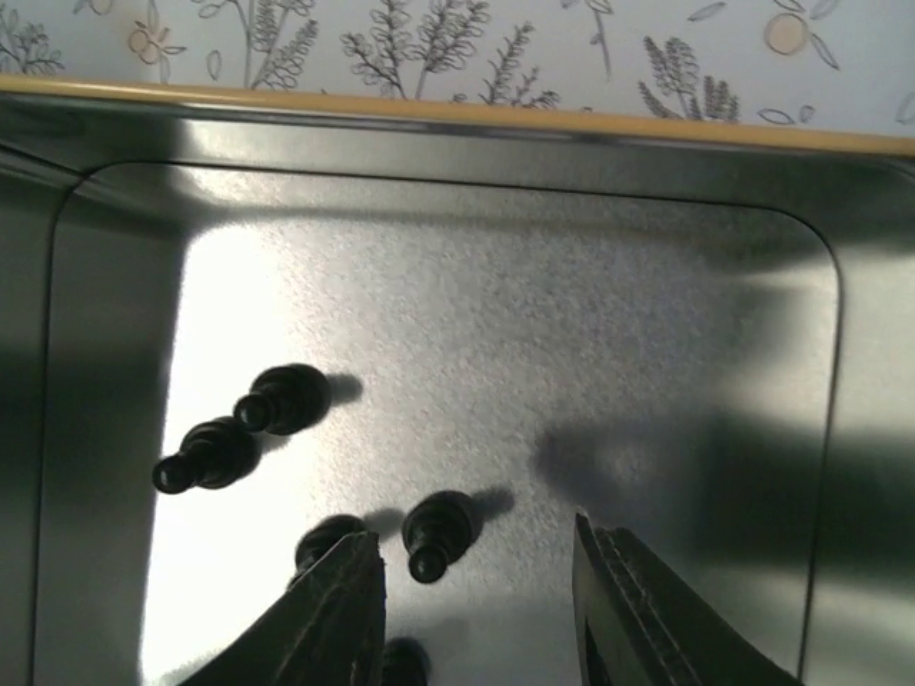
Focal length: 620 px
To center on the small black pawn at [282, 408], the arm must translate left.
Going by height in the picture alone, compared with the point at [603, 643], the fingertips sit higher.
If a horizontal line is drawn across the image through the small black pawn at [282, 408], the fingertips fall below it.
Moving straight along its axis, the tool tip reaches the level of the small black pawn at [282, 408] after 4 cm.
